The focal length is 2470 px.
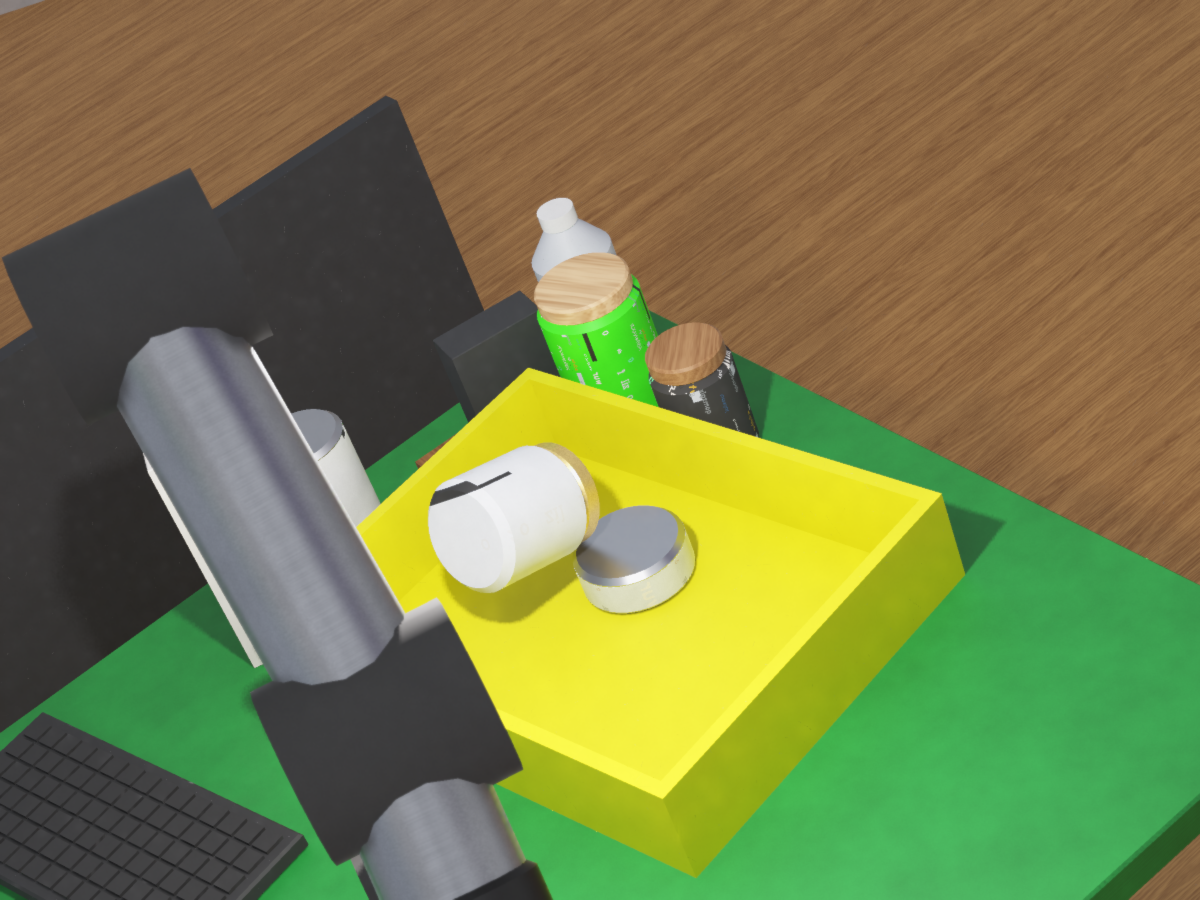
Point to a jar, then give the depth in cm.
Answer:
(513, 516), 170.2 cm

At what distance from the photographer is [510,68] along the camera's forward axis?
4.21m

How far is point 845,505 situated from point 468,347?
0.36m

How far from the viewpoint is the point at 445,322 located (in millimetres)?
2389

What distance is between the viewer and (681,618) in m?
1.75

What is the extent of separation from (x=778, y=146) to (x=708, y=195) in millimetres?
142

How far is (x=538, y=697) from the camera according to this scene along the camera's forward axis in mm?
1731

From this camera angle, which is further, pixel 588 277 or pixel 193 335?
pixel 588 277

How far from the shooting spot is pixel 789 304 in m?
3.42

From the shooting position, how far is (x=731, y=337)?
11.163 feet

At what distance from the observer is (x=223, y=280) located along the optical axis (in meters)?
0.98

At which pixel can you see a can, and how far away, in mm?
(634, 559), 1760 mm

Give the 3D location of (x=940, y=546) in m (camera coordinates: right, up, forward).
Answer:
(0.230, -0.065, 1.669)

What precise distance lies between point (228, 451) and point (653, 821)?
643 millimetres

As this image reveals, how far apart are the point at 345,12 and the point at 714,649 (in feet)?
10.06

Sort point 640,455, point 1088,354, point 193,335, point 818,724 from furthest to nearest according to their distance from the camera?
point 1088,354 > point 640,455 > point 818,724 > point 193,335

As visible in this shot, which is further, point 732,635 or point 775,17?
point 775,17

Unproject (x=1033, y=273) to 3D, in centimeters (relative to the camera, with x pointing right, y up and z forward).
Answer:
(58.0, 23.6, 330.3)

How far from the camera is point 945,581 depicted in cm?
168.3
